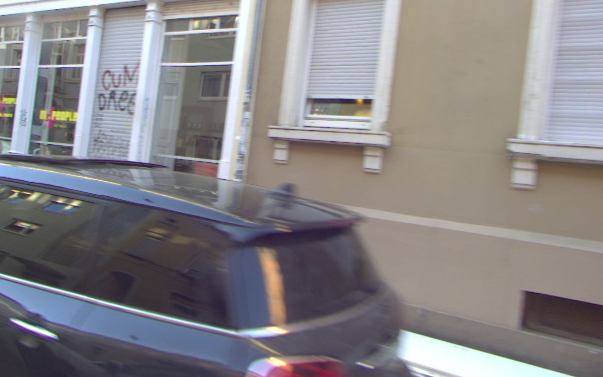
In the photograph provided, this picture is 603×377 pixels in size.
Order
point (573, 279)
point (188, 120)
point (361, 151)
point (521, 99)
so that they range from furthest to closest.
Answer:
point (188, 120), point (361, 151), point (521, 99), point (573, 279)

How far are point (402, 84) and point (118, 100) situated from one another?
4.43 meters

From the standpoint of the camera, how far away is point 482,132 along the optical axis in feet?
16.5

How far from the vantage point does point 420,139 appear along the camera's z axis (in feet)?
17.4

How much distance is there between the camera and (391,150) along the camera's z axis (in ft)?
17.8

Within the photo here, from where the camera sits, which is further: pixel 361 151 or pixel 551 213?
pixel 361 151

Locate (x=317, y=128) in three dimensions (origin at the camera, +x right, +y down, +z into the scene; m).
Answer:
(0.18, -0.67, 6.01)

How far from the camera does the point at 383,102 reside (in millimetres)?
5493

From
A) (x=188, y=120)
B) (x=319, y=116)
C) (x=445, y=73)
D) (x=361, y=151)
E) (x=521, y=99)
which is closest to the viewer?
(x=521, y=99)

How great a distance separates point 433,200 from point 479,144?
67cm

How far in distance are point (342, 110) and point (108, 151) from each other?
141 inches

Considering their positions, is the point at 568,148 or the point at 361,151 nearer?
the point at 568,148

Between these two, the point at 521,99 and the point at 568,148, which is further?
the point at 521,99

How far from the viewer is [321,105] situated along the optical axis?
6.51 meters

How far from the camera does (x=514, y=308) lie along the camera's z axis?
4.71m

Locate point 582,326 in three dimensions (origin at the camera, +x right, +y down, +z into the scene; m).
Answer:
(2.41, 1.14, 4.63)

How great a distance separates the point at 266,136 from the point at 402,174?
1717mm

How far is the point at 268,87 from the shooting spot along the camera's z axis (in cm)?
617

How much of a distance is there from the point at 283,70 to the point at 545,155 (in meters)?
2.95

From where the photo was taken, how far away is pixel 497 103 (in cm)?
499

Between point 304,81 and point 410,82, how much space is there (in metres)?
1.31

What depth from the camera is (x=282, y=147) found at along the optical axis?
600 centimetres

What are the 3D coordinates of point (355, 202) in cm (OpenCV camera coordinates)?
(57, 15, 559)
